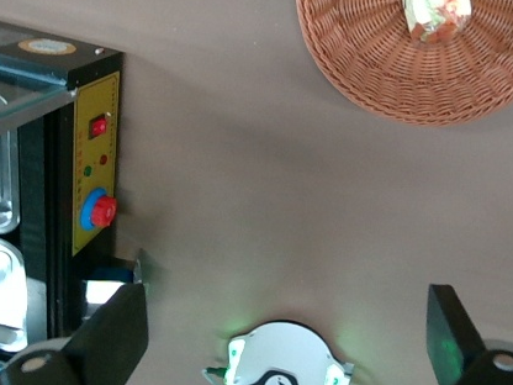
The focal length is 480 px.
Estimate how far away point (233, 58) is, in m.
0.607
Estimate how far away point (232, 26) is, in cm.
59.3
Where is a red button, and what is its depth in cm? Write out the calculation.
Position in the image: (105, 206)
Edges: (99, 226), (108, 197)
Size in pixels = √((108 - 99)² + (226 - 197)²) = 30 px
Actual size ≈ 4.0 cm
Depth = focal length × actual size / size in pixels = 480 × 4.0 / 30 = 64.0 cm
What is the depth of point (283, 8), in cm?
57.7
